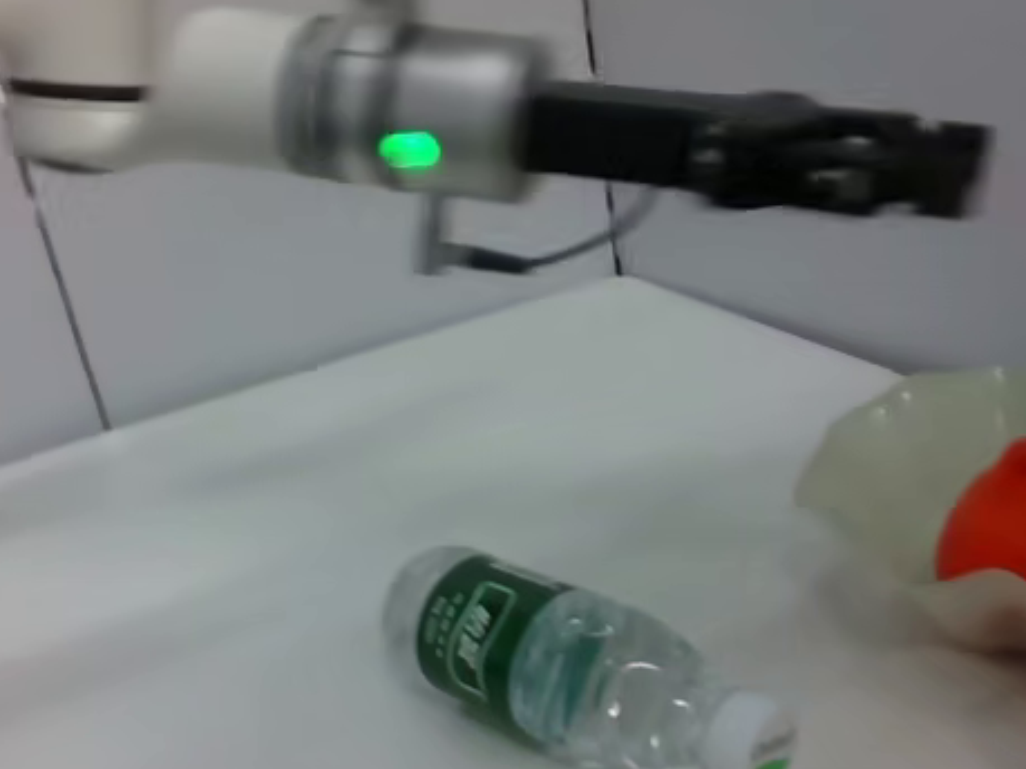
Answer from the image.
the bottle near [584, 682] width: 6.3 cm
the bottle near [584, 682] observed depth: 48.3 cm
